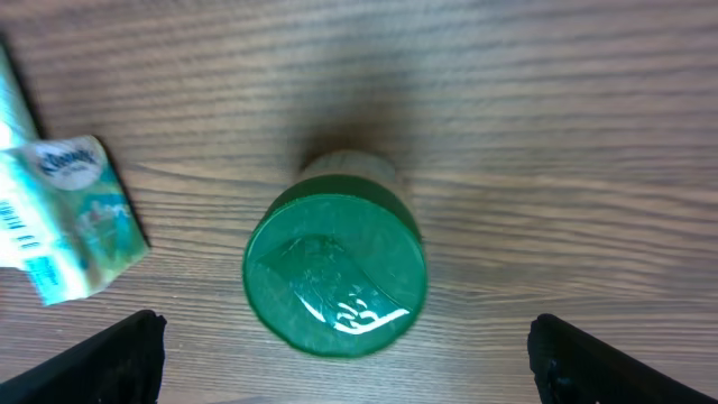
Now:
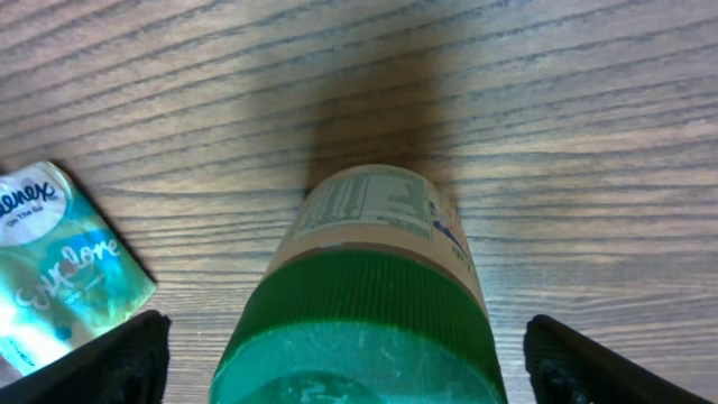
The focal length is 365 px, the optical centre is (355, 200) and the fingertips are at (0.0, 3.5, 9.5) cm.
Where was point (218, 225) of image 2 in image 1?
[214, 204]
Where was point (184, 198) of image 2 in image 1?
[193, 180]
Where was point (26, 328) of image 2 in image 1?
[59, 252]
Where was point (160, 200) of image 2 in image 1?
[173, 179]
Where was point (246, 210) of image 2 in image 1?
[239, 195]
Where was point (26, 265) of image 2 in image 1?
[69, 206]
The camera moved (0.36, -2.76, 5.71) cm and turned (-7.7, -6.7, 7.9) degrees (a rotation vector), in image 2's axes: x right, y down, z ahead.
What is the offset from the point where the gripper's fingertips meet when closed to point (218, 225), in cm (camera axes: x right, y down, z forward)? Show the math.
Same point in image 1: (214, 204)
Lens distortion: small
With the camera's turn undone = (214, 204) rotated by (7.7, 6.7, -7.9) degrees = (259, 171)
Parallax in y = 171 − 225 = -54 px
Pixels from centre = 171 − 200 = -29 px
Depth = (focal length × move down − pixels from centre × move ahead) / parallax = (365 × (-2.76) − (-29) × 5.71) / (-54) = (-1007.4 − (-165.59)) / (-54) = -841.81 / (-54) = 15.6 cm
Right of the camera = (x − centre x) × depth / focal length = (218 − 355) × 15.6 / 365 = -5.9 cm
Down from the camera = (y − centre y) × depth / focal length = (225 − 200) × 15.6 / 365 = 1.1 cm
From the fingertips = (right, down, depth) − fingertips = (-5.9, 1.1, 15.6) − (0.0, 3.5, 9.5) = (-5.9, -2.4, 6.1) cm
Between the fingers? no
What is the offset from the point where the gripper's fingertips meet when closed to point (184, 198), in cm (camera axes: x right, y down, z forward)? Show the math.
Same point in image 1: (193, 180)
Lens distortion: small
With the camera's turn undone = (193, 180) rotated by (7.7, 6.7, -7.9) degrees = (236, 151)
Parallax in x = 236 − 184 = 52 px
Pixels from centre = 236 − 355 = -119 px
Depth = (focal length × move right − pixels from centre × move ahead) / parallax = (365 × 0.36 − (-119) × 5.71) / 52 = (131.4 − (-679.49)) / 52 = 810.89 / 52 = 15.6 cm
Right of the camera = (x − centre x) × depth / focal length = (184 − 355) × 15.6 / 365 = -7.3 cm
Down from the camera = (y − centre y) × depth / focal length = (198 − 200) × 15.6 / 365 = -0.1 cm
From the fingertips = (right, down, depth) − fingertips = (-7.3, -0.1, 15.6) − (0.0, 3.5, 9.5) = (-7.3, -3.6, 6.1) cm
Between the fingers? no
